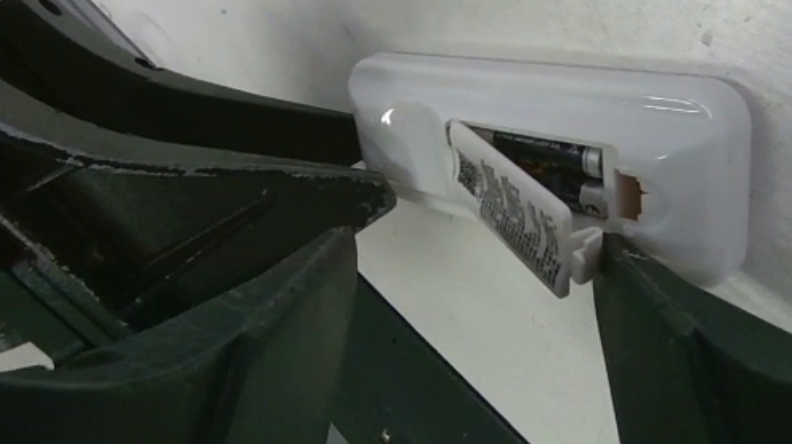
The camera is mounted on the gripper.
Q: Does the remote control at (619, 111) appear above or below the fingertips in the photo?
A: In the photo, the remote control at (619, 111) is above the fingertips.
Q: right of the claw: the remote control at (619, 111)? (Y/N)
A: Y
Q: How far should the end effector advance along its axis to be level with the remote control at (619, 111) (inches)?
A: Close to 0.7 inches.
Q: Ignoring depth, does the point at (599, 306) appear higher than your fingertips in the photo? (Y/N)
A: N.
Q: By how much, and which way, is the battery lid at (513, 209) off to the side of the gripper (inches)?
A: 0.4 inches to the right, roughly.
